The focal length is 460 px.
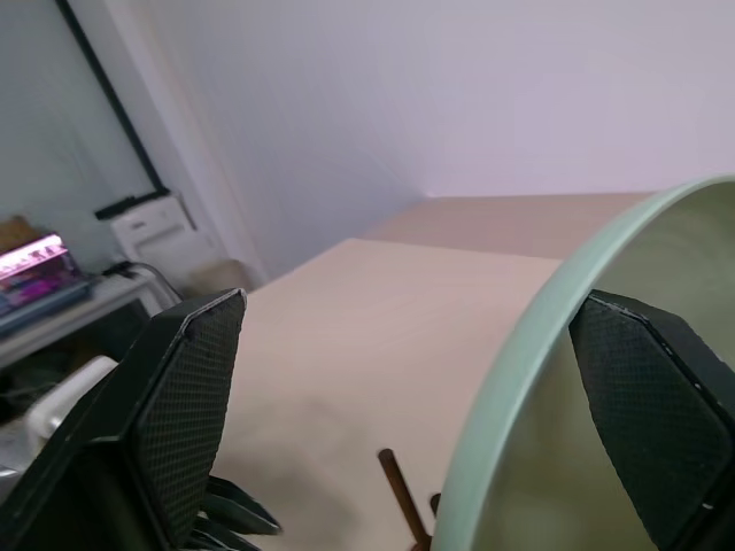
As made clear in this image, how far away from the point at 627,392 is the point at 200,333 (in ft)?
0.241

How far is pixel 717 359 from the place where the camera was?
0.067 m

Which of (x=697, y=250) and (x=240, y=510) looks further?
(x=240, y=510)

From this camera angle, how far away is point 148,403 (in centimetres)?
6.0

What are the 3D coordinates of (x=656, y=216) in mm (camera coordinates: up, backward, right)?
(13, -98, 64)

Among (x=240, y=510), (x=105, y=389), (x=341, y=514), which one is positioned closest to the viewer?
(x=105, y=389)

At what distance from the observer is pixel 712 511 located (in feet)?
0.205

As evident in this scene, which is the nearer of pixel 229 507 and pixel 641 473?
pixel 641 473

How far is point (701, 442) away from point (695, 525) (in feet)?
0.041

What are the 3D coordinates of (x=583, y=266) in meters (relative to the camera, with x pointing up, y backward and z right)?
(0.002, -0.093, 0.046)

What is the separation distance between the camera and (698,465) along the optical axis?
62 millimetres

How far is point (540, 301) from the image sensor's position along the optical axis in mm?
95

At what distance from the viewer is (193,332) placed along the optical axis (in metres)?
0.074

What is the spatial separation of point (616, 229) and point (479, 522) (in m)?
0.066

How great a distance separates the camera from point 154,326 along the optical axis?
0.241ft

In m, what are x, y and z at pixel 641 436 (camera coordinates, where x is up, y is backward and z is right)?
(-0.027, -0.074, 0.046)

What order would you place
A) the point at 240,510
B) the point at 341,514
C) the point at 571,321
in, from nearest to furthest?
1. the point at 571,321
2. the point at 240,510
3. the point at 341,514

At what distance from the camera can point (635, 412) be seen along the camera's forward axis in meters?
0.075

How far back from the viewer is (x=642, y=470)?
0.073 metres

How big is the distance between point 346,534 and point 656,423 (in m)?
0.249

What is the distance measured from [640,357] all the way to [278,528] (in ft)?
0.608

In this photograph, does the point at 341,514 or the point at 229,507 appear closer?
the point at 229,507
